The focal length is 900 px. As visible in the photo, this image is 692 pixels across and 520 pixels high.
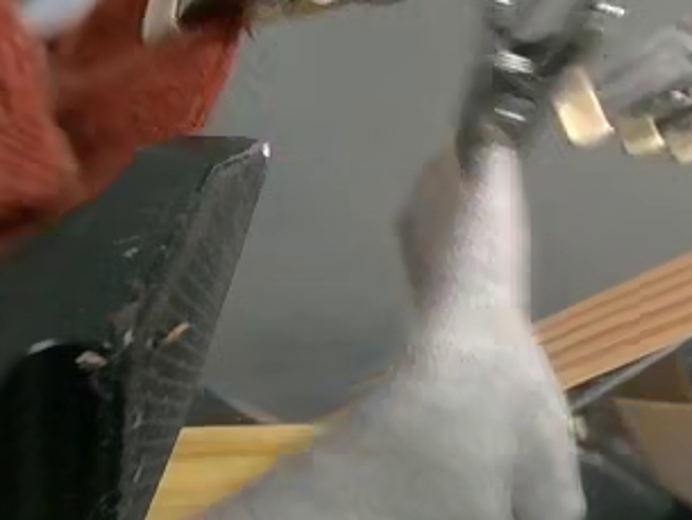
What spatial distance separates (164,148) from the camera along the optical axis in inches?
3.68

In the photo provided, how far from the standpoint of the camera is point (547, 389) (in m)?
0.160

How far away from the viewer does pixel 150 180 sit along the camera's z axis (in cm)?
8.5

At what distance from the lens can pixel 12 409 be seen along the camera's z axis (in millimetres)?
68

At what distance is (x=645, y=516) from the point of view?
0.585ft

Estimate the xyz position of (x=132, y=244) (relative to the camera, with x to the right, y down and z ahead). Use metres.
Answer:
(-0.017, -0.001, 0.078)

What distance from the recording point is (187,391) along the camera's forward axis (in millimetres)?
85

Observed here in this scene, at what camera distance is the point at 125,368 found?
67 mm

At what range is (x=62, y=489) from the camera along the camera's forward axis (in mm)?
74

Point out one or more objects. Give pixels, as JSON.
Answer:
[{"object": "hanging grey sock", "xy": [450, 405]}]
